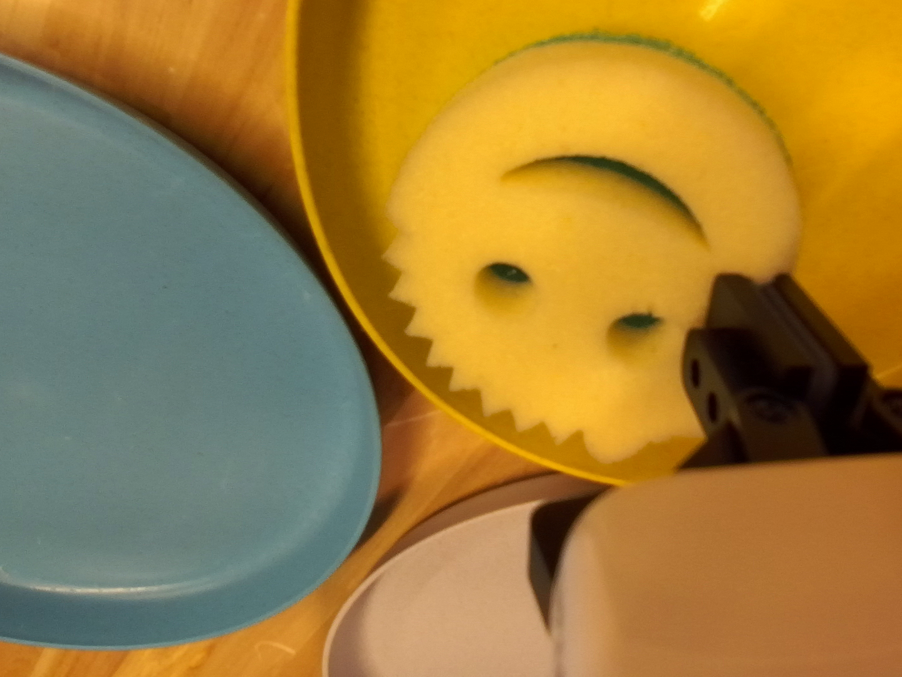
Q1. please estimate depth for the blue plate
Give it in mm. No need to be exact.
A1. 246 mm.

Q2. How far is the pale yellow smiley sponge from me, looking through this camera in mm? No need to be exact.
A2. 149 mm.

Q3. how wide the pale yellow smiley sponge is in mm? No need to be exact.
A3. 77 mm.

